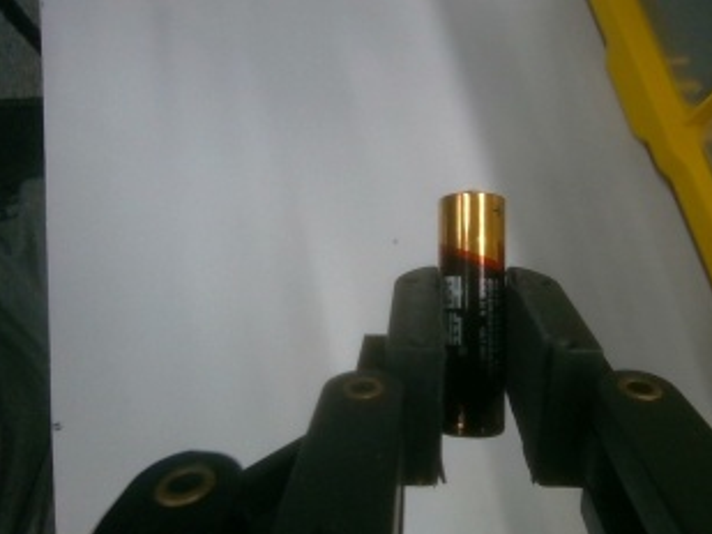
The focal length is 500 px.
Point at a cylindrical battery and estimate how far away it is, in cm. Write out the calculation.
Position in the image: (468, 311)
Edge pixels: (473, 192), (473, 436)
Size in pixels = 436 - 192 = 244 px
Real size: about 4.2 cm
Depth = focal length * real size / size in pixels = 500 * 4.2 / 244 = 8.6 cm
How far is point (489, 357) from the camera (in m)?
0.087
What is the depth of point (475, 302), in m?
0.086
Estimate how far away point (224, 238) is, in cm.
21.6
